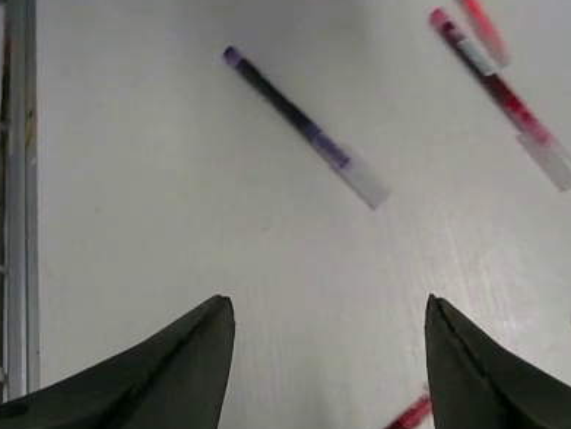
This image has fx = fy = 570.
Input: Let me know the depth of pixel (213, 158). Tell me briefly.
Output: Relative to the camera, pixel (213, 158) sits at a depth of 35.7 cm.
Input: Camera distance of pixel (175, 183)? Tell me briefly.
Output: From the lens, pixel (175, 183) is about 35.5 cm away.
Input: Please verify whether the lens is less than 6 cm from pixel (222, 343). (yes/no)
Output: no
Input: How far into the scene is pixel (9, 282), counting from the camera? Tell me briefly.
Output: Pixel (9, 282) has a depth from the camera of 34.9 cm.
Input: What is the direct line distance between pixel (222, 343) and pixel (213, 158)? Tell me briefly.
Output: In the real scene, pixel (222, 343) and pixel (213, 158) are separated by 22.8 cm, point to point.
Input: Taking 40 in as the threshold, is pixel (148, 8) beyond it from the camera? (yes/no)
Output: no
